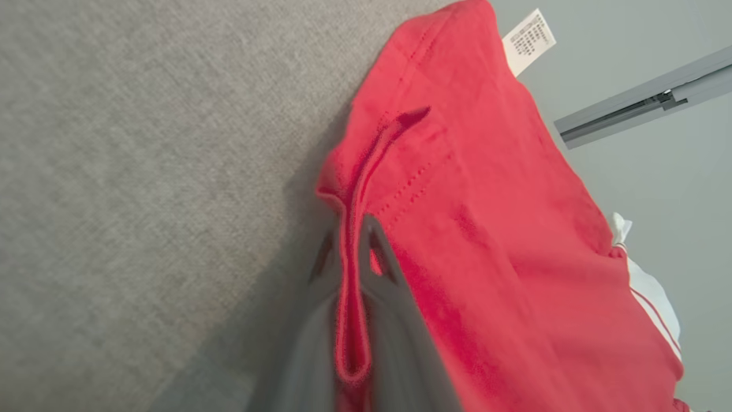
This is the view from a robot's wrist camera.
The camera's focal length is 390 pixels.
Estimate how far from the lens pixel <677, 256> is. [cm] 77.7 centimeters
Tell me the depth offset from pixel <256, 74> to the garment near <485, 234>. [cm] 4.1 centimeters
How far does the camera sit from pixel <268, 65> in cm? 11.5 centimeters
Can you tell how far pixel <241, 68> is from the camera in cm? 10.8 centimeters
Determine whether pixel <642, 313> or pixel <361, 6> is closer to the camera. Pixel <361, 6>
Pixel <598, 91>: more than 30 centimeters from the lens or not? Yes
